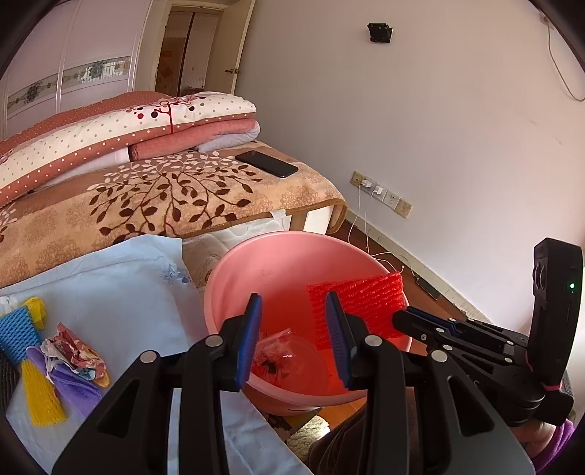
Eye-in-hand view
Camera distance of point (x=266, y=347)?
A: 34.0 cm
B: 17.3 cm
A
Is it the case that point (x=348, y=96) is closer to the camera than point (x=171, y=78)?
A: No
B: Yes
B
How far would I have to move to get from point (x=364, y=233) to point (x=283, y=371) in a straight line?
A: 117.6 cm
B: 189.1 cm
A
